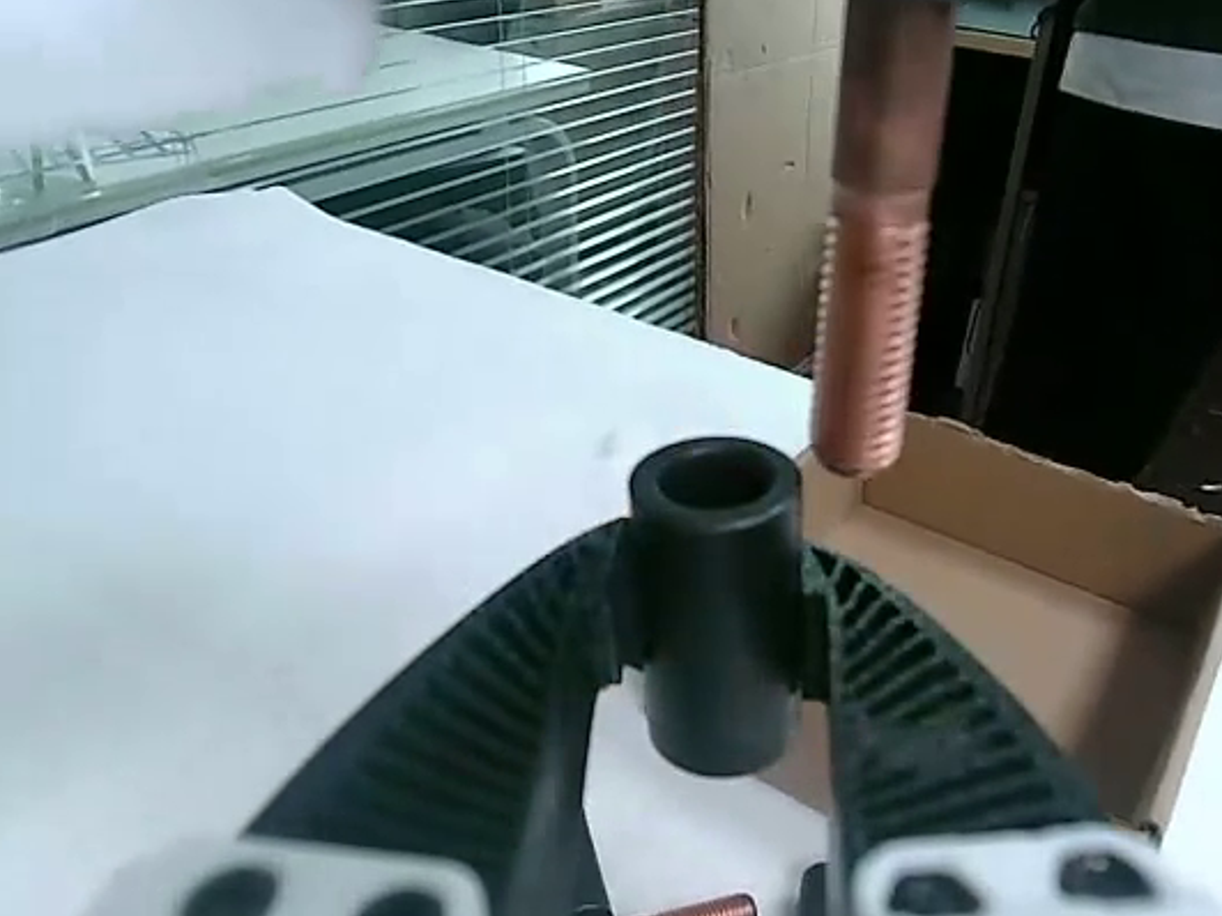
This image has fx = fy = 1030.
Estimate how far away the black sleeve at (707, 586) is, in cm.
13.4
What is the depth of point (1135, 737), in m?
0.340
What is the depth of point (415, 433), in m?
0.471
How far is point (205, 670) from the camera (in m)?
0.343
